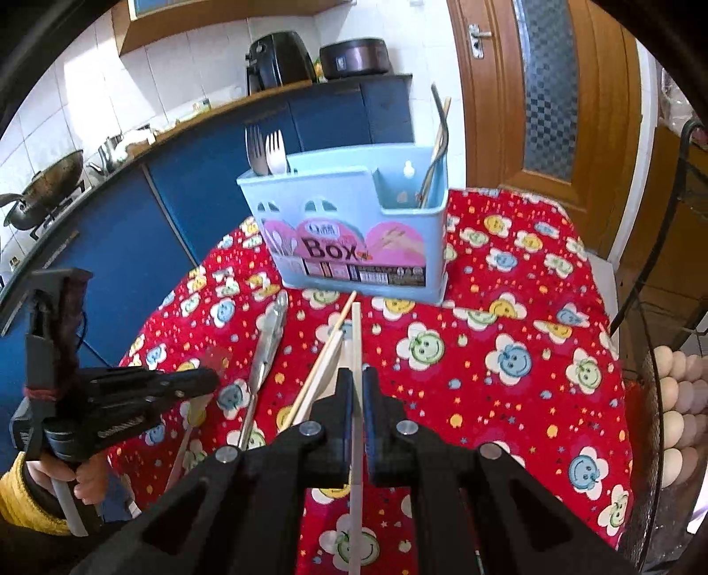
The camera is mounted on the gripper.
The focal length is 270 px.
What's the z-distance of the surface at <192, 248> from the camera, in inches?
24.1 inches

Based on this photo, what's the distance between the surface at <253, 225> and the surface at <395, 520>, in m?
0.482 meters

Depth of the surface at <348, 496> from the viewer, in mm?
149 millimeters

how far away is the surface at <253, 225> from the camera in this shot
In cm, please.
45.8 centimeters

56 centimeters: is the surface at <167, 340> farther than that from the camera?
no

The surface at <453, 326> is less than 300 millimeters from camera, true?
yes

